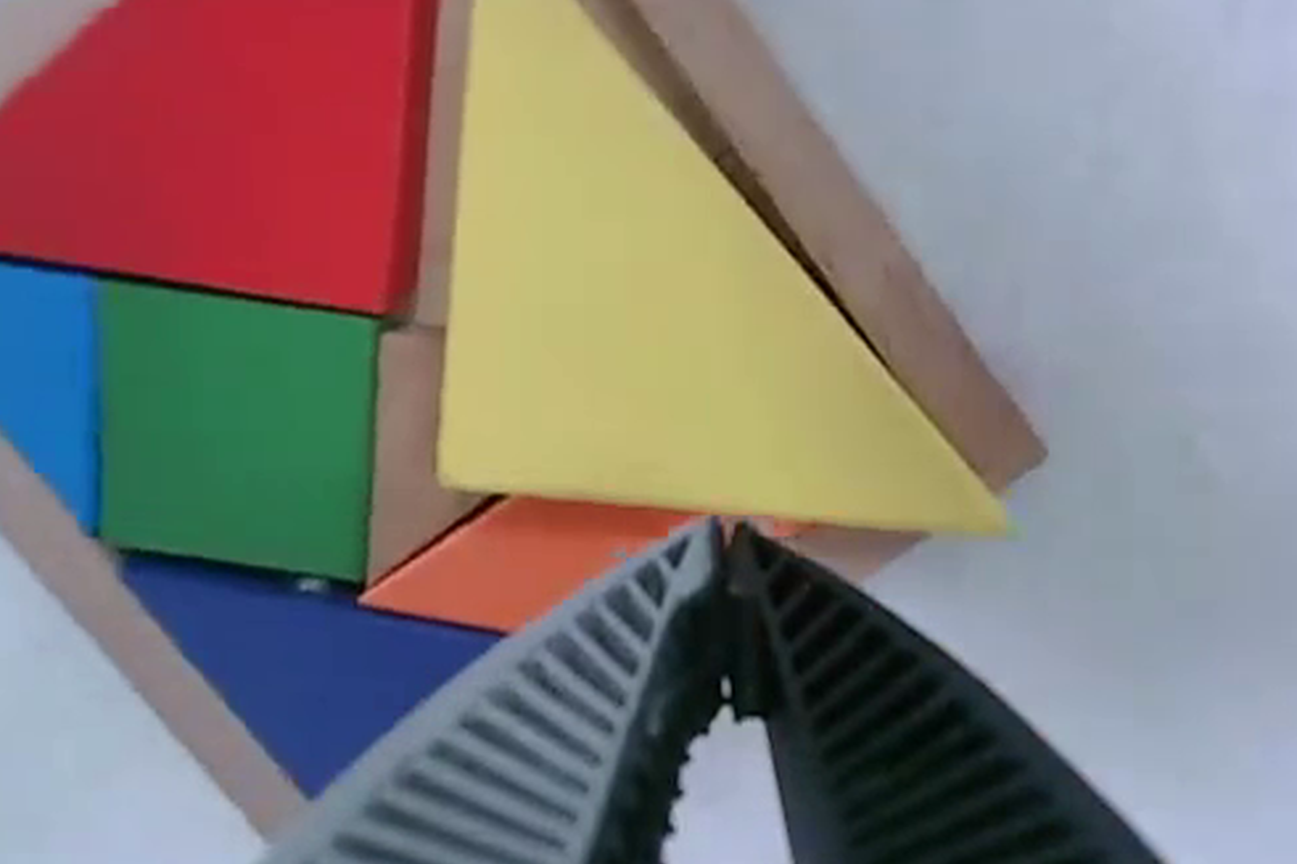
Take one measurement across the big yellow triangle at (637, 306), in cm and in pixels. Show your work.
True size ≈ 5.2 cm
Edge pixels: (439, 475), (751, 210)
Size in pixels = sqrt((751 - 439)^2 + (475 - 210)^2) = 409 px
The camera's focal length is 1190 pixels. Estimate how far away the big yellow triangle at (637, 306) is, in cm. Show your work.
Depth = focal length * true size / size in pixels = 1190 * 5.2 / 409 = 15.1 cm
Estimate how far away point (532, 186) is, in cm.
14.8
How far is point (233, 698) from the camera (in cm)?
16.3
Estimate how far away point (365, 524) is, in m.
0.154
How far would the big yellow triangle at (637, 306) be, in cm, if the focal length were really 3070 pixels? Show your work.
Depth = focal length * true size / size in pixels = 3070 * 5.2 / 409 = 39.0 cm
